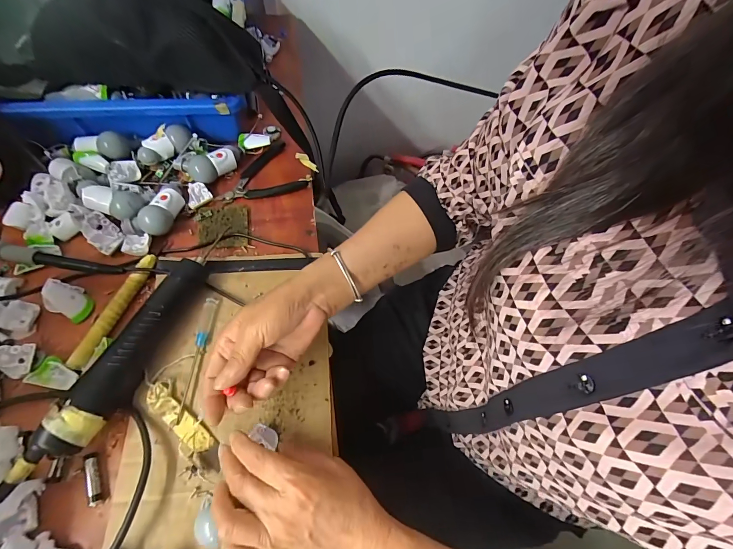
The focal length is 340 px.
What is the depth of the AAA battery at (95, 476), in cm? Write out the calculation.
Endpoints: (90, 453), (96, 506)
Real span ~ 4.7 cm
Apparent span = sqrt((96 - 90)**2 + (506 - 453)**2) = 53 px
Distance from the camera = focal length * real span / apparent span = 340 * 4.7 / 53 = 30.2 cm
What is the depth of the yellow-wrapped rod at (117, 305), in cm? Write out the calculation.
Endpoints: (154, 254), (72, 369)
Real span ~ 14.9 cm
Apparent span = sqrt((154 - 72)**2 + (369 - 254)**2) = 141 px
Distance from the camera = focal length * real span / apparent span = 340 * 14.9 / 141 = 35.9 cm
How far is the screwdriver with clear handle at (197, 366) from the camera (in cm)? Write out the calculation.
Endpoints: (211, 297), (180, 420)
Real span ~ 13.0 cm
Apparent span = sqrt((211 - 180)**2 + (420 - 297)**2) = 127 px
Distance from the camera = focal length * real span / apparent span = 340 * 13.0 / 127 = 34.8 cm
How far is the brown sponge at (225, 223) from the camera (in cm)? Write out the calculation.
Endpoints: (197, 225), (249, 225)
Real span ~ 6.6 cm
Apparent span = 249 - 197 = 52 px
Distance from the camera = focal length * real span / apparent span = 340 * 6.6 / 52 = 43.2 cm
